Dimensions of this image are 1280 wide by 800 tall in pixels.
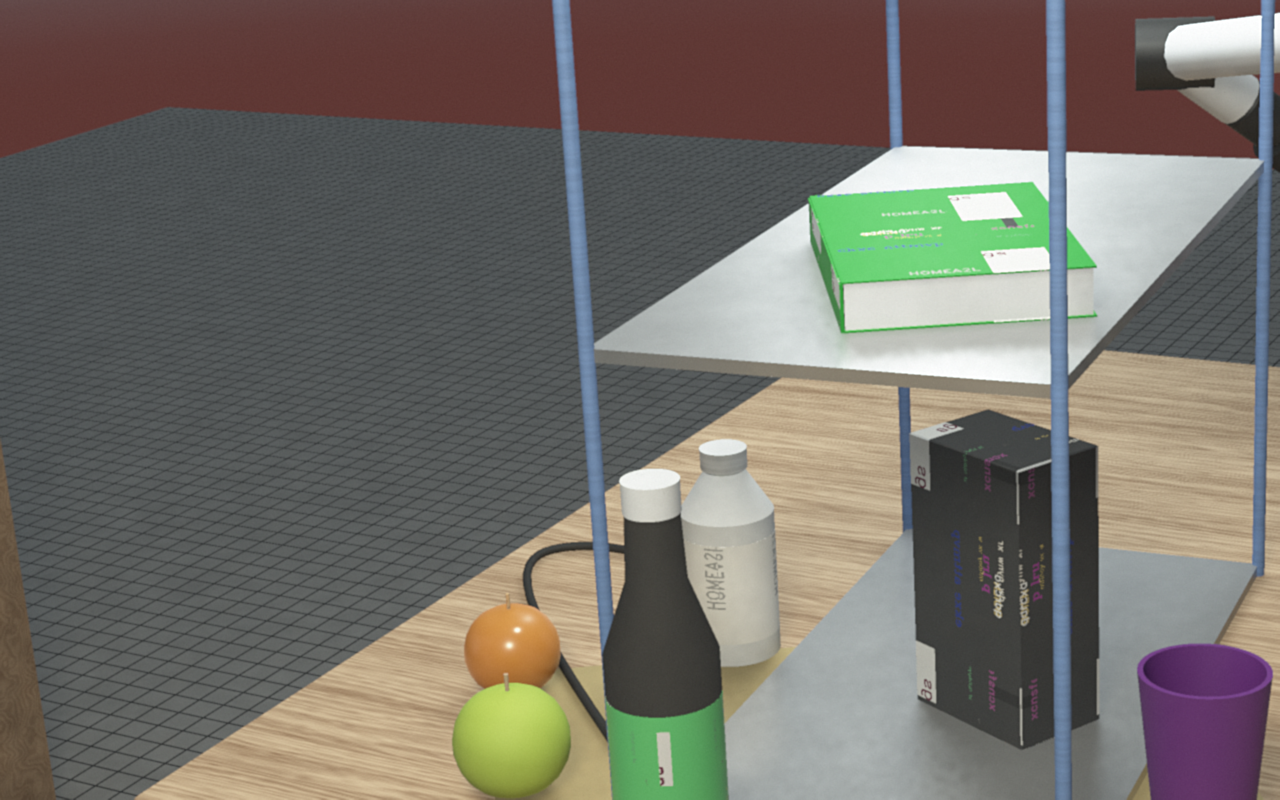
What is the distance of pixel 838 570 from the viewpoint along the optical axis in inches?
65.95

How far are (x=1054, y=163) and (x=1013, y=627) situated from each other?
0.359 m

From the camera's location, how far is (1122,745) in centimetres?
137.6

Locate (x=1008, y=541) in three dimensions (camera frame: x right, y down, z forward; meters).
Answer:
(0.206, 0.079, 1.344)

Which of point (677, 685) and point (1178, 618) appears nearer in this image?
point (677, 685)

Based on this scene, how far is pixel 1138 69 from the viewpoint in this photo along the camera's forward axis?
1.854 metres

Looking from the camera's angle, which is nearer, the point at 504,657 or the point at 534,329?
the point at 504,657

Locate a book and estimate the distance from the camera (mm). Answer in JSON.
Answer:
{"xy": [942, 257], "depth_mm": 1249}

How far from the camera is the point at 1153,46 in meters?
1.847

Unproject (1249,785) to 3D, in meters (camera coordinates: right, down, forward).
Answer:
(0.311, 0.197, 1.229)

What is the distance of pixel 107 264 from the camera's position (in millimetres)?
5618

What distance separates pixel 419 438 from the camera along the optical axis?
426.8 centimetres

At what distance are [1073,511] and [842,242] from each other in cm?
21.0

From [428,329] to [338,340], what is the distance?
0.185 m

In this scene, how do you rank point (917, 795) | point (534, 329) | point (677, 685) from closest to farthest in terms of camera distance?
point (677, 685), point (917, 795), point (534, 329)

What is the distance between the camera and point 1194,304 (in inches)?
187.00

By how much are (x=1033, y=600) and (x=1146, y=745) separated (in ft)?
0.440

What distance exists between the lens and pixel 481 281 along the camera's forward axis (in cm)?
526.0
